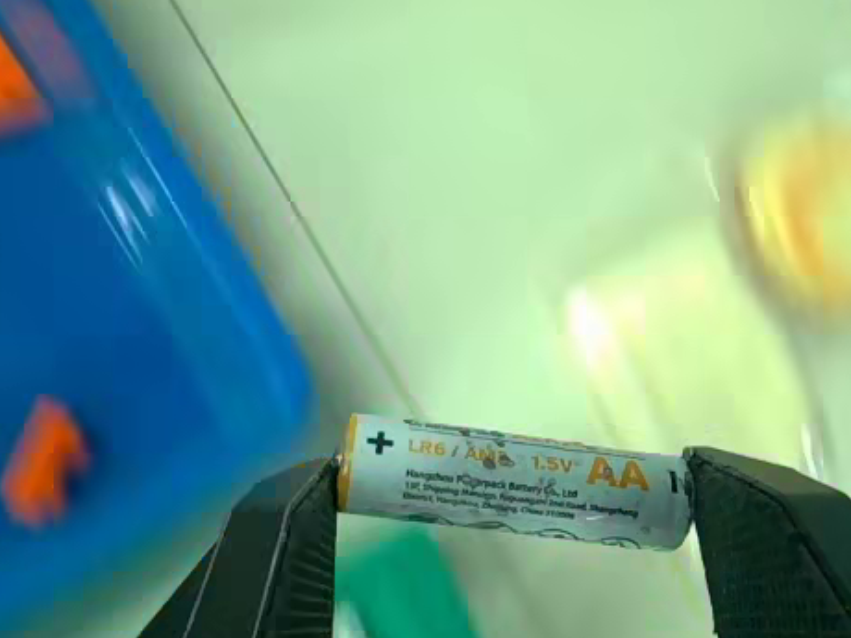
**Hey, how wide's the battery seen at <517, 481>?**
The true width of the battery seen at <517, 481> is 1.3 cm.

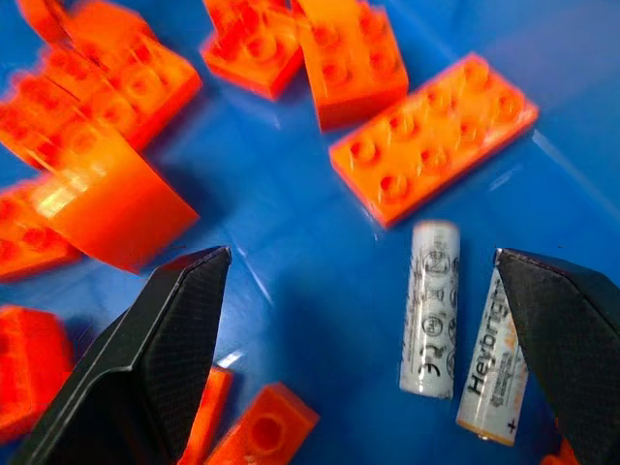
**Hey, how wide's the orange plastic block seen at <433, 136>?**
The true width of the orange plastic block seen at <433, 136> is 3.1 cm.

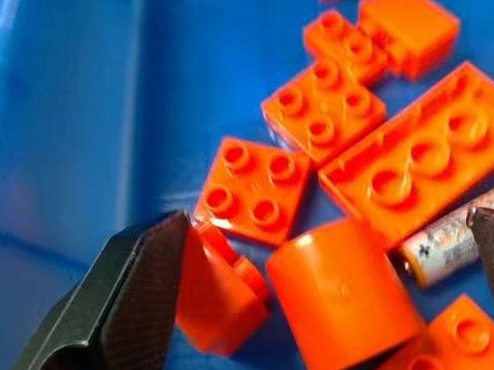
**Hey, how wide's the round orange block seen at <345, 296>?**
The true width of the round orange block seen at <345, 296> is 2.9 cm.

